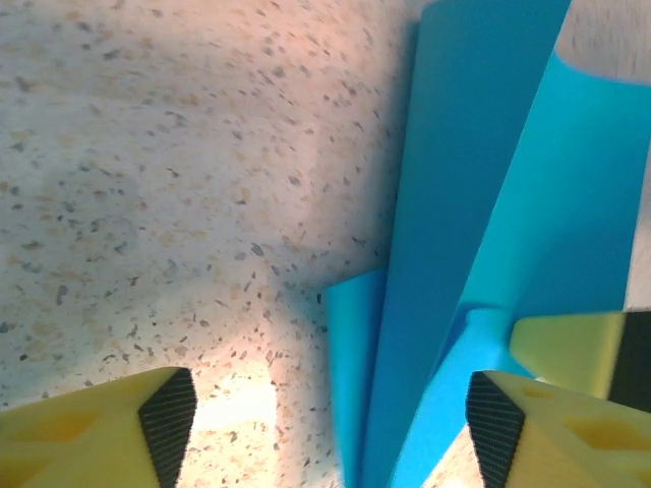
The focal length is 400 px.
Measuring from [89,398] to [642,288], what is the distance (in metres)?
0.34

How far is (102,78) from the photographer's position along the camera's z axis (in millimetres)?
103

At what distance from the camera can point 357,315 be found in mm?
140

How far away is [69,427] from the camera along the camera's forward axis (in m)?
0.07

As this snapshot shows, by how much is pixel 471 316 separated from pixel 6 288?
0.14 m

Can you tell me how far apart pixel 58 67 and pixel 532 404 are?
0.427 ft

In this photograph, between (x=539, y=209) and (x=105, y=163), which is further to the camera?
(x=539, y=209)

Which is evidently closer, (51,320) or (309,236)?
(51,320)

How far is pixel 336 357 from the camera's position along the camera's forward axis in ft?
0.45

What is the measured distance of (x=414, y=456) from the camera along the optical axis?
139 millimetres

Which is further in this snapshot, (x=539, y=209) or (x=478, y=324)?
(x=539, y=209)

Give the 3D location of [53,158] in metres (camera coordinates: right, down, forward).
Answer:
(-0.068, -0.021, 0.098)

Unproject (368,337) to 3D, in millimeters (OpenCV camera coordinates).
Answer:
(15, 33, 141)

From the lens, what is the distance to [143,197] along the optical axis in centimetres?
11.0

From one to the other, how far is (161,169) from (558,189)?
165 millimetres

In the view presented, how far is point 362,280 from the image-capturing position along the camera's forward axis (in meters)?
0.14

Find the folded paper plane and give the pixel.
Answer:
[458, 203]

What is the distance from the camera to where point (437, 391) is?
0.14m
